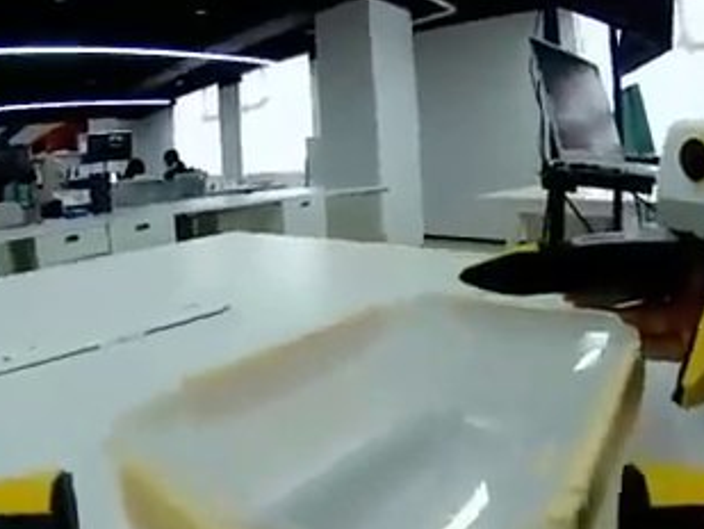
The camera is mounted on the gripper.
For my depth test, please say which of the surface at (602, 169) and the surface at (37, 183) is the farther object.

the surface at (37, 183)

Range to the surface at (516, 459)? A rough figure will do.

0.2 m

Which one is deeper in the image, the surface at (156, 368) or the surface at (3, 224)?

the surface at (3, 224)

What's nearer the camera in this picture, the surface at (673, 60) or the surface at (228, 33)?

the surface at (673, 60)

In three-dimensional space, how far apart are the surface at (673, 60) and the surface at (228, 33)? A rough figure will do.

4.8 m

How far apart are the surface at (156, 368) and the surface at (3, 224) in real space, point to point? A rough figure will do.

2.8 m

